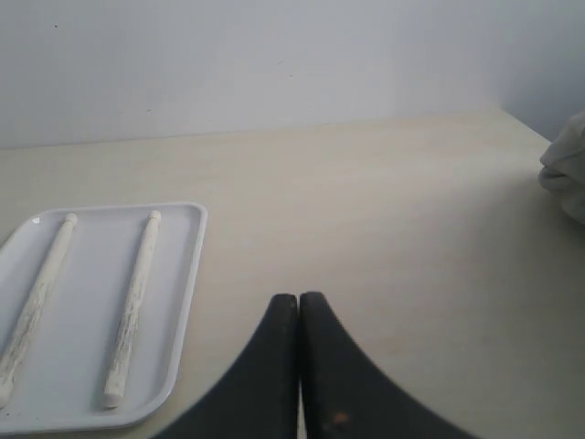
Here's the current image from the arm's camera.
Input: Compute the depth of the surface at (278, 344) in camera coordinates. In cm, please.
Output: 8.9 cm, roughly.
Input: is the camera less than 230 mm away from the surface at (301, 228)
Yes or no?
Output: no
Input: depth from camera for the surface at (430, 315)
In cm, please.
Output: Its depth is about 35.6 cm.
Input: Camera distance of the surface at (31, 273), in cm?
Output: 41.9 cm, roughly.
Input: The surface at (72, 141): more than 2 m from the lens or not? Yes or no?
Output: no
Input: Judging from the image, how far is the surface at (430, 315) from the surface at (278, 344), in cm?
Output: Looks like 29.5 cm.
